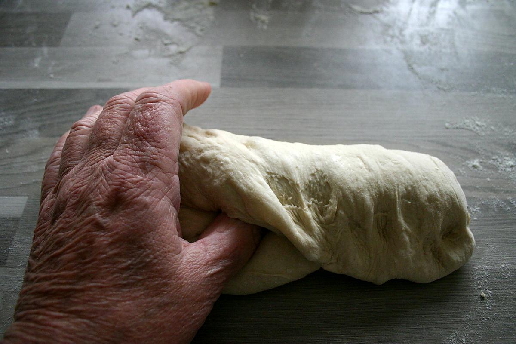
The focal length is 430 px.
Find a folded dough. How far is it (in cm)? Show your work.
Position in the image: (325, 207)
Edges: (181, 182), (472, 235)
Size in the image = √((472 - 181)² + (235 - 182)²) = 296 px
True size ≈ 21.0 cm
Distance from the camera = focal length · true size / size in the image = 430 · 21.0 / 296 = 30.5 cm
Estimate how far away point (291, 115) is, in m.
0.43
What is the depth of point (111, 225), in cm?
25.0
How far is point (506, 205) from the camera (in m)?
0.37
